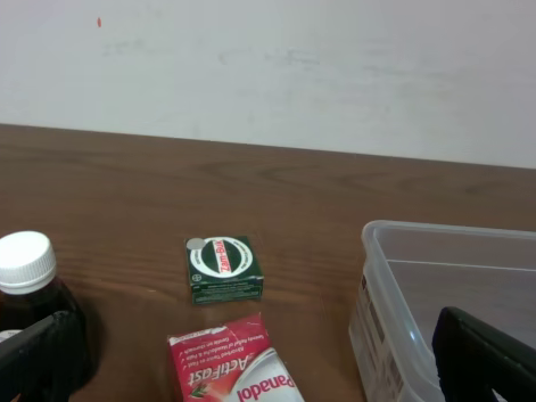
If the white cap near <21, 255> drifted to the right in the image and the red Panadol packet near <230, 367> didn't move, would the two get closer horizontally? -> Yes
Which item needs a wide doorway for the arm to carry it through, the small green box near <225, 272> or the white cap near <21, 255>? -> The small green box
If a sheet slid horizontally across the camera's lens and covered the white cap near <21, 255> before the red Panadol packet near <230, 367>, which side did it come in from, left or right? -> Left
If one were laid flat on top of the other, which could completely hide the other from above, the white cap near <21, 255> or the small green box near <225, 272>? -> The small green box
